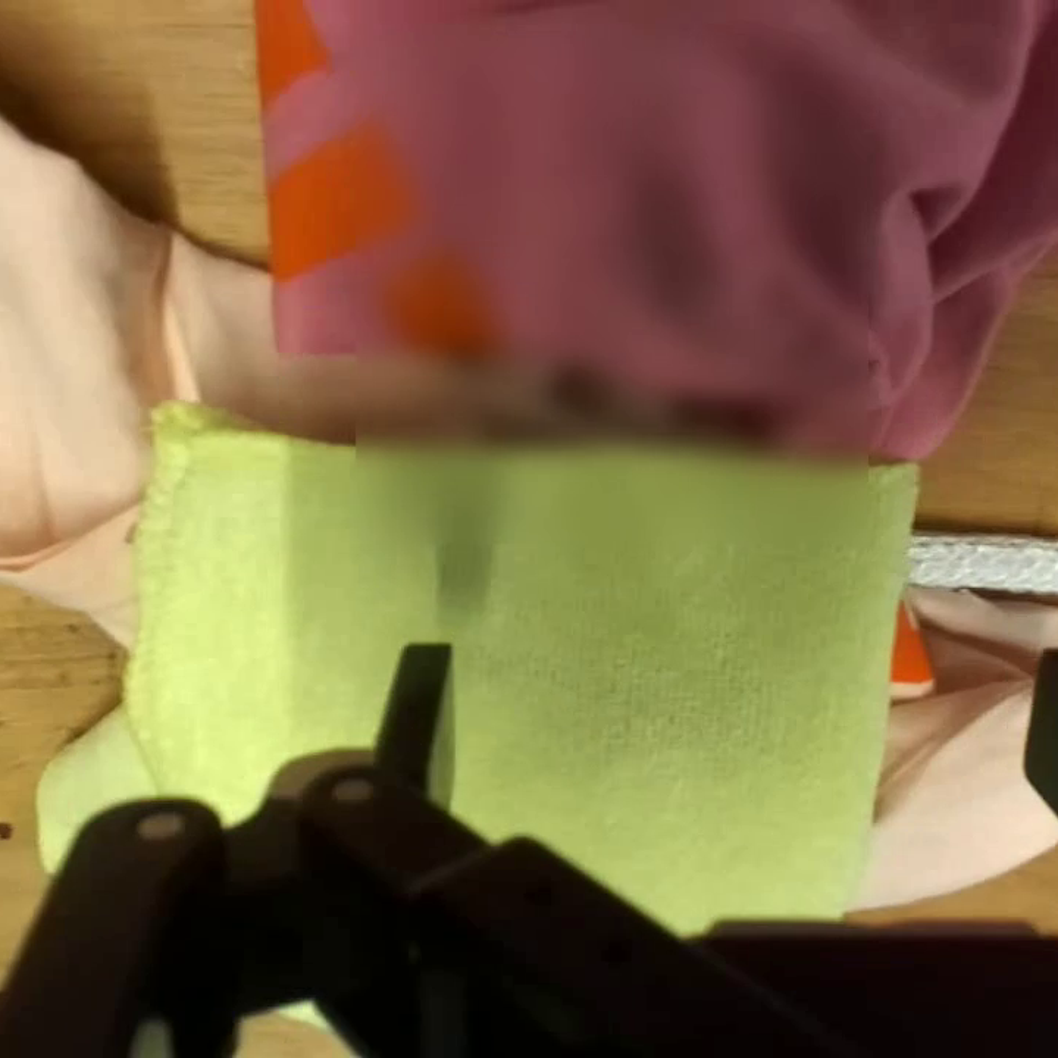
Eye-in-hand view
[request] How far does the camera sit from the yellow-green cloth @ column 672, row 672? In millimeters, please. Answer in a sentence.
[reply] The scene depth at the yellow-green cloth @ column 672, row 672 is 196 mm.
